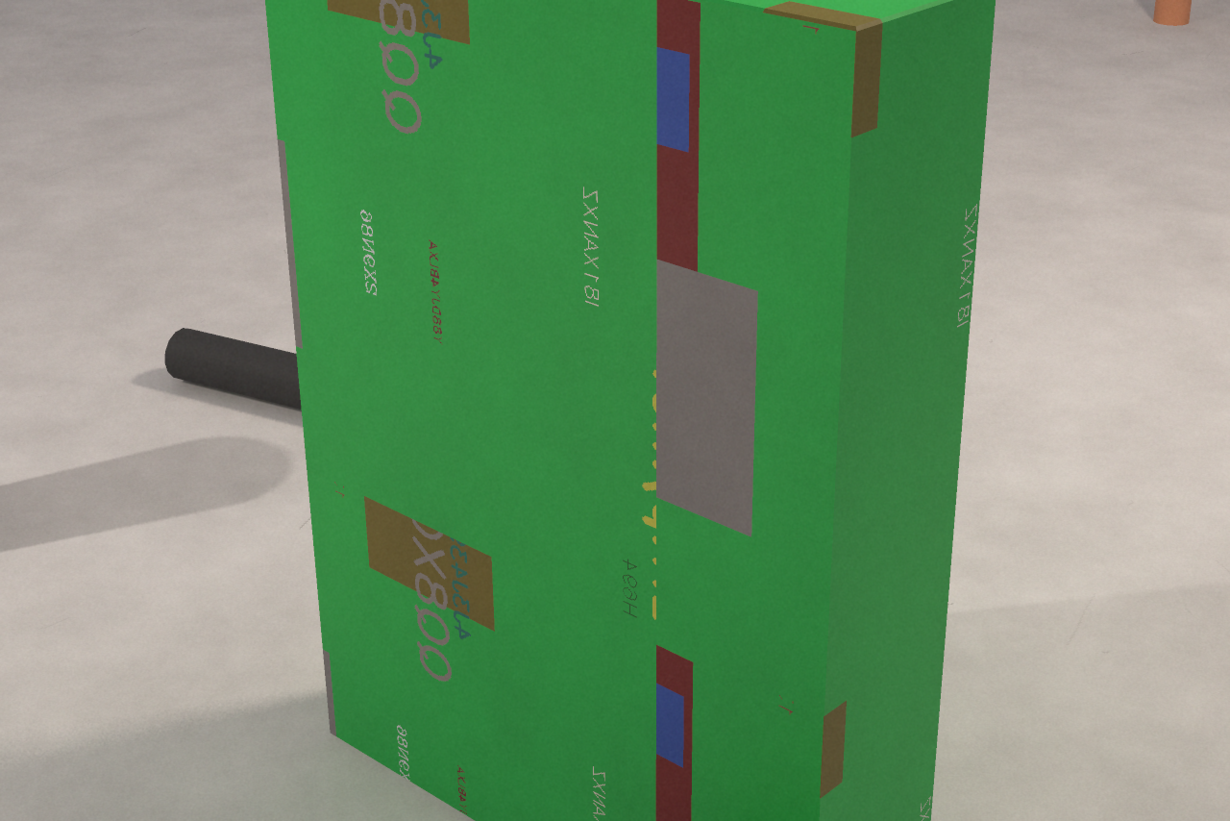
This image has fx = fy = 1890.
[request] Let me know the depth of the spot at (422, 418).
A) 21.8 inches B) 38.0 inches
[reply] A
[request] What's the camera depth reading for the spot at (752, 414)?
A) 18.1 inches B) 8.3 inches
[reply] A
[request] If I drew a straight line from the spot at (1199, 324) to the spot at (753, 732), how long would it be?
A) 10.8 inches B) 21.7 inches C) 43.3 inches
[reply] B
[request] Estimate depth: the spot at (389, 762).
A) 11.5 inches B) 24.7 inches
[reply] B
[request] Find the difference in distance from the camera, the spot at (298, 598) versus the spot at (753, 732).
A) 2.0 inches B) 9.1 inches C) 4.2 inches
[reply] B
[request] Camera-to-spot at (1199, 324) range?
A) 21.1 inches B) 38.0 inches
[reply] B
